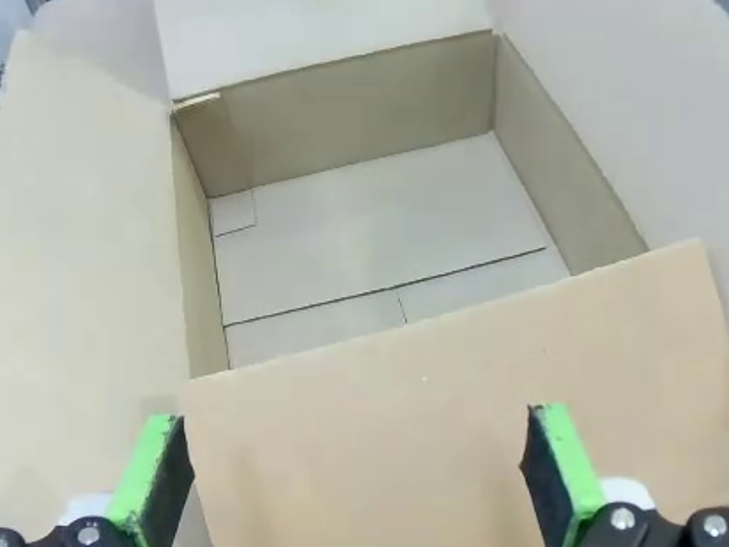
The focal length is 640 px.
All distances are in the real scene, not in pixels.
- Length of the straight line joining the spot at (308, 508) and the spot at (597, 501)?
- 16.0 cm.
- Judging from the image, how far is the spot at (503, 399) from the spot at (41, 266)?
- 20.7 cm.
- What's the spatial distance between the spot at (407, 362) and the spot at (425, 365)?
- 0.7 cm.
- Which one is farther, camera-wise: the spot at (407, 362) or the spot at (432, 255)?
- The spot at (432, 255).
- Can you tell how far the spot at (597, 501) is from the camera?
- 10.3 cm.
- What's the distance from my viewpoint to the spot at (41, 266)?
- 26.0 cm.
